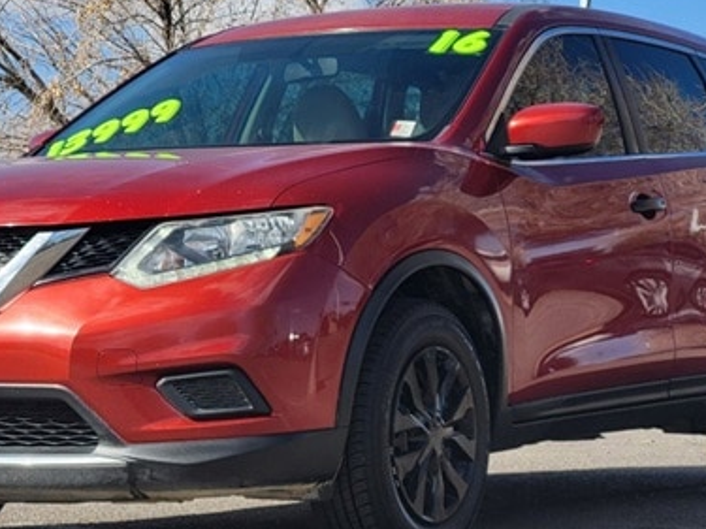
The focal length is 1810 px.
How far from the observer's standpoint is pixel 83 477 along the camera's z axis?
499 cm

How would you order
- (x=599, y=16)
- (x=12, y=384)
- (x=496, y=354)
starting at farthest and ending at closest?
(x=599, y=16)
(x=496, y=354)
(x=12, y=384)

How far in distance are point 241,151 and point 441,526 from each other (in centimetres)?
130

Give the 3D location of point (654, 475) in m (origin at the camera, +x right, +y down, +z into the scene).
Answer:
(1.46, 1.02, 8.77)

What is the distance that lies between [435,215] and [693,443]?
232 inches

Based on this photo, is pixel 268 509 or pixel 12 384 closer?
pixel 12 384

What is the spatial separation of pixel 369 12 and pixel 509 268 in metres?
1.37

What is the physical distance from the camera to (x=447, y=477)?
5.57m

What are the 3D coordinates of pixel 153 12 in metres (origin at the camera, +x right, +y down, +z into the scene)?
(-2.70, -3.42, 24.49)

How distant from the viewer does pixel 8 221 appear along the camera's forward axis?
5027mm

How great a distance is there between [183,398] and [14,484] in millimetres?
540

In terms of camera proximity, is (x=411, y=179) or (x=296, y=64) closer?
(x=411, y=179)

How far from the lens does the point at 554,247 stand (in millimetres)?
6077

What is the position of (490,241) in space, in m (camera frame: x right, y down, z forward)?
(0.44, -0.07, 5.77)

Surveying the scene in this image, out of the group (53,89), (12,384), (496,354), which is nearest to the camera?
(12,384)

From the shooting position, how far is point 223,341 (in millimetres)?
4914

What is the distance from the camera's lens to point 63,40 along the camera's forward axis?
24231 mm

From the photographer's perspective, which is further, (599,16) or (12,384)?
(599,16)

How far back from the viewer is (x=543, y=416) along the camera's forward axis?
607 centimetres

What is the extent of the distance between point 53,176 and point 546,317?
1.76 meters

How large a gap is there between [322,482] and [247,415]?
0.32 metres

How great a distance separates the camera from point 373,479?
17.1ft

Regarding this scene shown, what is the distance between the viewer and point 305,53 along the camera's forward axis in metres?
6.60
